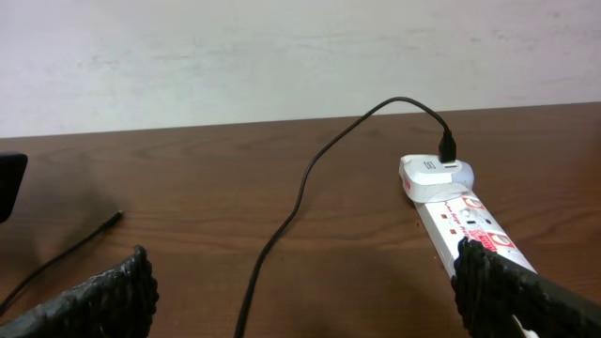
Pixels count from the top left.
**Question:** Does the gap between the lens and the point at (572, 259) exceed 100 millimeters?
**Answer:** Yes.

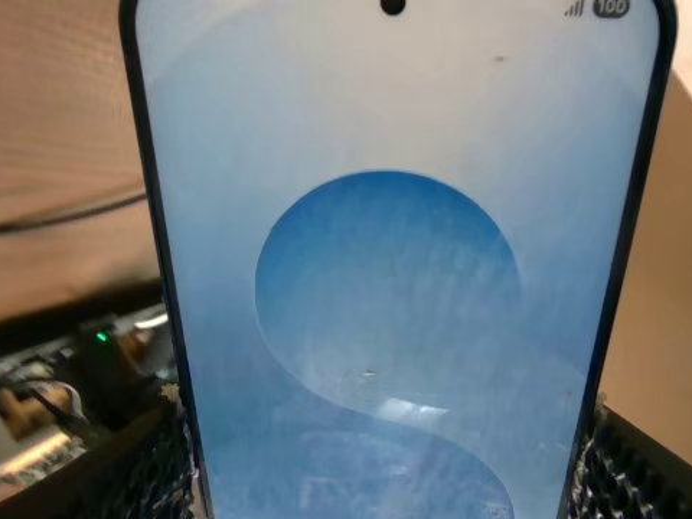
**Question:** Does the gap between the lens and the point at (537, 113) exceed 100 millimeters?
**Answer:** No.

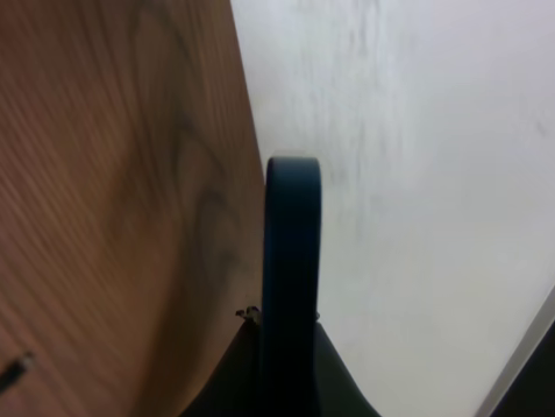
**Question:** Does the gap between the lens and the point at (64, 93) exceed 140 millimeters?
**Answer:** Yes.

